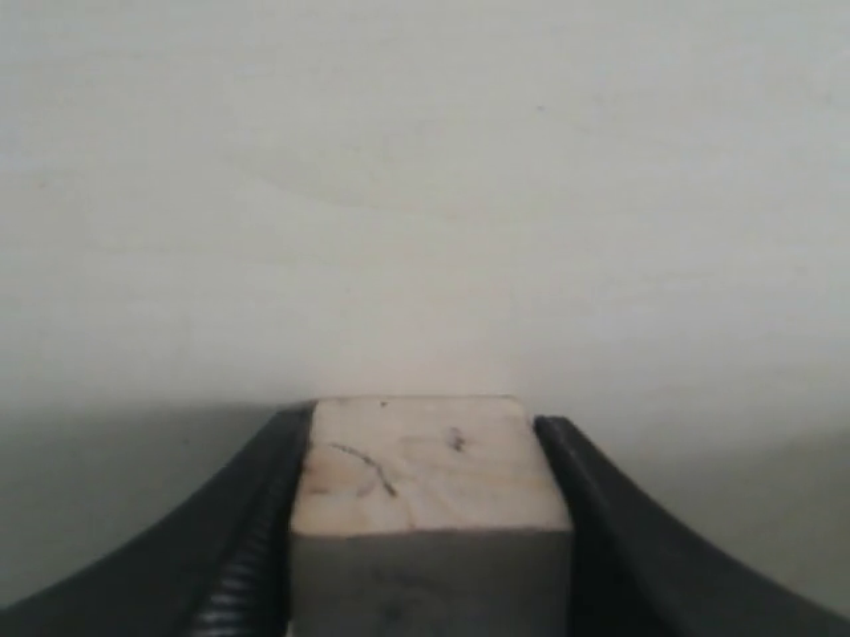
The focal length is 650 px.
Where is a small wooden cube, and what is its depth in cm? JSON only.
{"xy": [432, 530], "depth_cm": 8.3}
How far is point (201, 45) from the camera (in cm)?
10.8
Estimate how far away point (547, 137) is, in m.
0.115
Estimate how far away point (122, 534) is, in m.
0.136
